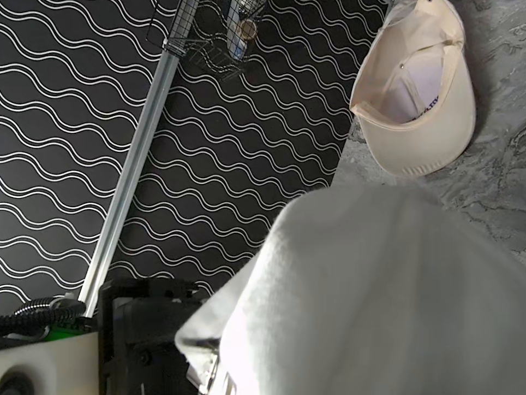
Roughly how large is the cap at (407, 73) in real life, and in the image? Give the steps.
Actual span: about 28.6 cm
Edge pixels: (397, 6), (424, 174)
Span in the image = sqrt((424 - 397)^2 + (174 - 6)^2) = 170 px
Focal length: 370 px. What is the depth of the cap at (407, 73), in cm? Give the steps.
Depth = focal length * actual span / span in the image = 370 * 28.6 / 170 = 62.2 cm
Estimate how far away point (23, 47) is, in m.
0.60
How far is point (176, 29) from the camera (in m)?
0.68
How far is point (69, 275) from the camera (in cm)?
67.5
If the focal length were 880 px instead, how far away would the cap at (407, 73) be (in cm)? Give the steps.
Depth = focal length * actual span / span in the image = 880 * 28.6 / 170 = 148.0 cm
